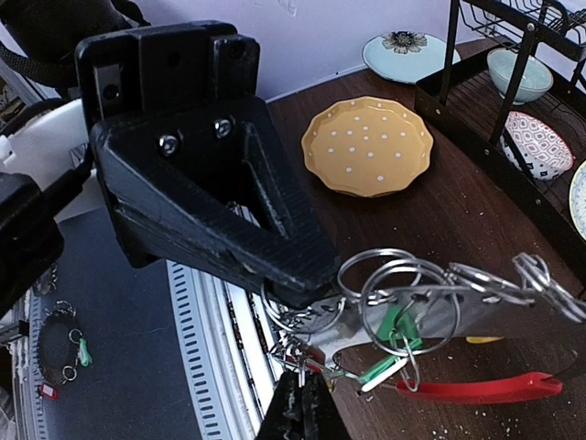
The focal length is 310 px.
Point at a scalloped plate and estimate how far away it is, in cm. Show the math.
Position in the image: (367, 146)
Edge pixels: (303, 135), (429, 157)
Span in pixels = √((429 - 303)² + (157 - 135)²) = 128 px
Physical span ≈ 19.2 cm
Depth = focal length · physical span / span in pixels = 310 · 19.2 / 128 = 46.5 cm
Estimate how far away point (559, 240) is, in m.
0.293
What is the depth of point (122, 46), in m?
0.082
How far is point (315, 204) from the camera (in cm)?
43.4
